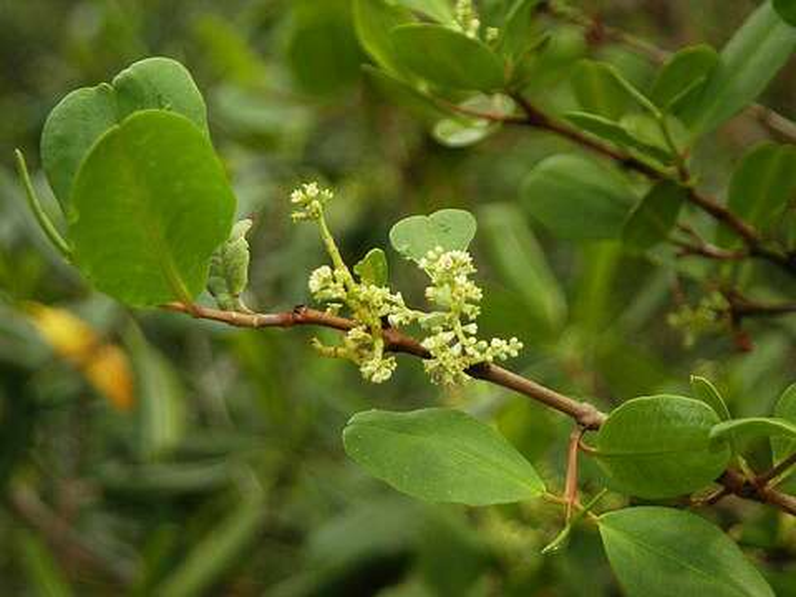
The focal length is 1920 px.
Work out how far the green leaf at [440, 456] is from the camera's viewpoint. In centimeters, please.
45.0 cm

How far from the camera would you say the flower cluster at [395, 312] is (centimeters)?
45.4 cm

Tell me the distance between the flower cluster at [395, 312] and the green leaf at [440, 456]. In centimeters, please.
3.6 cm

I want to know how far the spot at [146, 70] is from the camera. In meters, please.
0.469 m

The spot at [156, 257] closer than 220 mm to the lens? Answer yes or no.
no

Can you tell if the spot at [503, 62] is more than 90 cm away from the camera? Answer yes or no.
no

